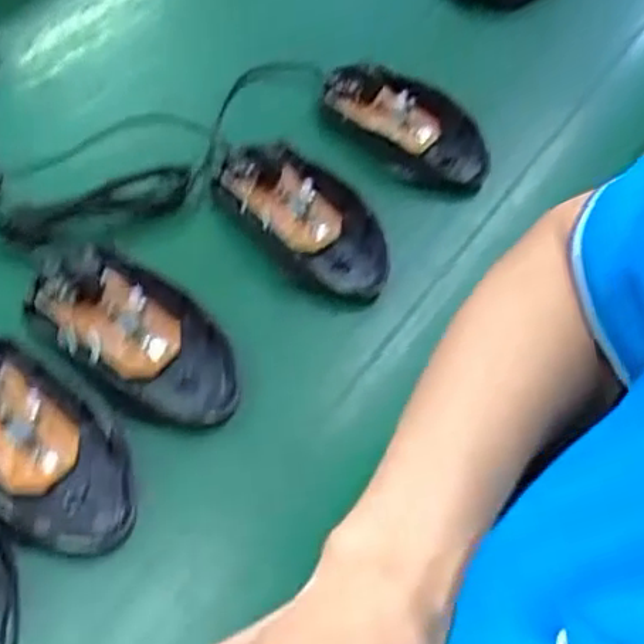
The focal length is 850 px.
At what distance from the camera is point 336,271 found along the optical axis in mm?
460

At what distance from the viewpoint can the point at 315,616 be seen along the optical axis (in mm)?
281

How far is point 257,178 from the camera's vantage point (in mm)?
470

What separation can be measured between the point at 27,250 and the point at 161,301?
77mm

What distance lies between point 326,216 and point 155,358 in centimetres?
13.2

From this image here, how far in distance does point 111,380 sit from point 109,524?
69 millimetres

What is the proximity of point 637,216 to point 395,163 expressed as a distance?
0.644 ft

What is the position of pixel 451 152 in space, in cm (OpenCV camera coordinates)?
(7.9, -10.3, 52.4)

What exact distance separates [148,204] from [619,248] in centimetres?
24.3

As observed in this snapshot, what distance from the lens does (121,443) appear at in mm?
380

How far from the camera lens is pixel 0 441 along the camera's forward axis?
1.193 ft

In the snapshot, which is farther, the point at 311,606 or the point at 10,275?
the point at 10,275

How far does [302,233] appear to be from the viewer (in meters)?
0.46

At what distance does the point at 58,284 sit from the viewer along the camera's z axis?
15.80 inches

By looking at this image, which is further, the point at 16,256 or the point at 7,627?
the point at 16,256

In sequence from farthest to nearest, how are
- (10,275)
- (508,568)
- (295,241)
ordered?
(295,241), (10,275), (508,568)

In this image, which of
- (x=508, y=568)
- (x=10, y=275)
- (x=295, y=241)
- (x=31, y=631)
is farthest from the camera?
(x=31, y=631)

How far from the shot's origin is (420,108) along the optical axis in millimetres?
535

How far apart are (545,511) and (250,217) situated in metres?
0.25

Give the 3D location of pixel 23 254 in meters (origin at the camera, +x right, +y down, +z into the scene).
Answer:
(-0.152, -0.034, 0.427)

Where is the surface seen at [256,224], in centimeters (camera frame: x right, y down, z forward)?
(-3.6, -5.3, 45.9)

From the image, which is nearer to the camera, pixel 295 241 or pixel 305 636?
pixel 305 636

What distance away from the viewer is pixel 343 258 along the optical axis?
46.6 centimetres
